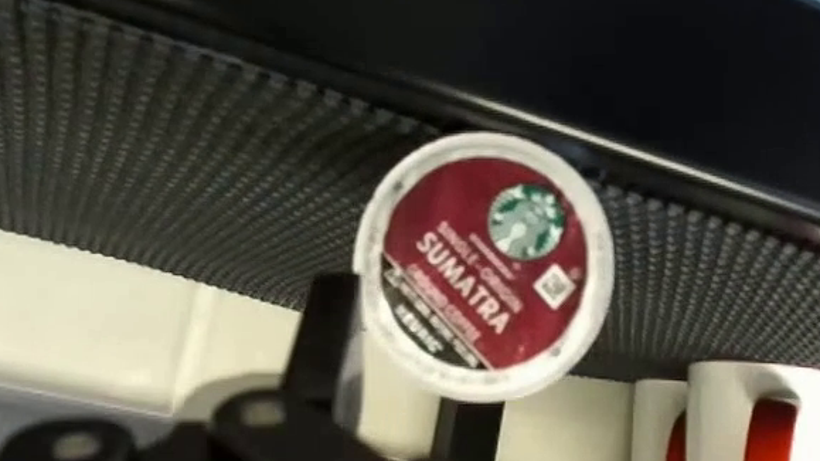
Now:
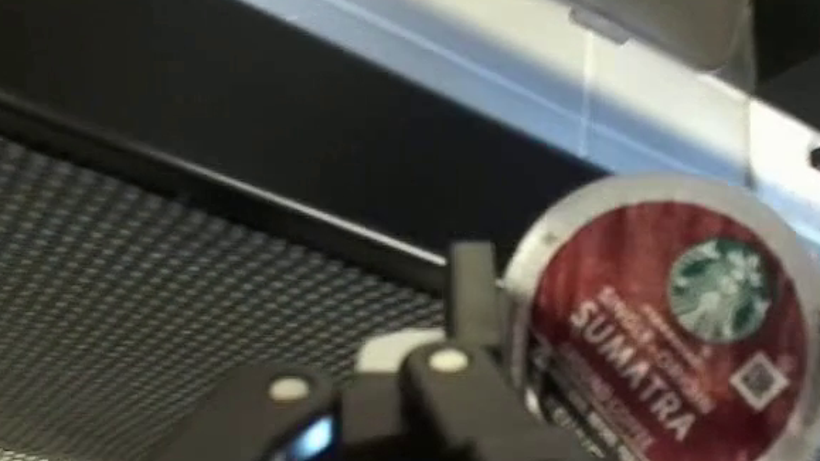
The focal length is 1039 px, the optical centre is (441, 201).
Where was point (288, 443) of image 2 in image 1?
on the gripper
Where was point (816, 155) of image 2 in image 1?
out of view
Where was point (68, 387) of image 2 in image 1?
hidden
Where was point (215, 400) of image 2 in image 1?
on the gripper
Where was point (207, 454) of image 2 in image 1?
on the gripper
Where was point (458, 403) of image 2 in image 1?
on the gripper
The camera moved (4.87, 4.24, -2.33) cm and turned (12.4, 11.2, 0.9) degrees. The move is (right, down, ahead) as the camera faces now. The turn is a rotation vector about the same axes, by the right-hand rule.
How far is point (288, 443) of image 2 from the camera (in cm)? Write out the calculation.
In image 1: it moves with the camera, so can't triangulate
Estimated depth ≈ 10.8 cm
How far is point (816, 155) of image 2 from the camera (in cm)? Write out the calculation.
In image 1: out of view, so can't triangulate
Estimated depth ≈ 96.3 cm
